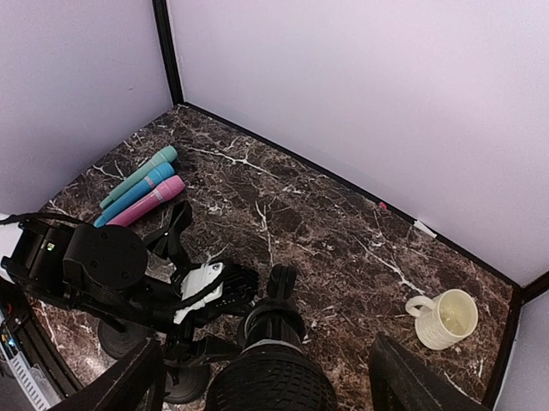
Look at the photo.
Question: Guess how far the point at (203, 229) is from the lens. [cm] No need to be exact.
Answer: 61 centimetres

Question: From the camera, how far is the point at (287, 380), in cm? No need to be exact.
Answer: 8 centimetres

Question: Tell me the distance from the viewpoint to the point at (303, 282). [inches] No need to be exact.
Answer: 21 inches

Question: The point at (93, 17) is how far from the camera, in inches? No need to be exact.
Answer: 21 inches

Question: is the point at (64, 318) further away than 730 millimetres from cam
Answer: No

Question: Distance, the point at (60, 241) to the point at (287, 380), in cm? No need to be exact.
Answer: 28 centimetres

